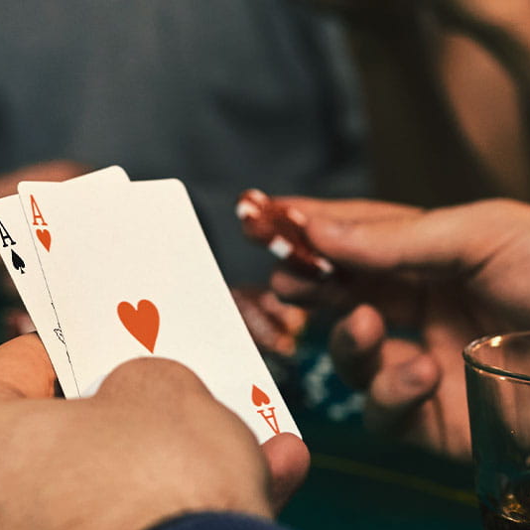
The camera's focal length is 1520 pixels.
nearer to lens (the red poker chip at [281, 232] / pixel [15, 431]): pixel [15, 431]
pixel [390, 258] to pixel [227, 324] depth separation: 8.3 centimeters
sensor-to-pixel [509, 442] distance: 37.9 centimeters
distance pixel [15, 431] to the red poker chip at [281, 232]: 18.6 centimeters
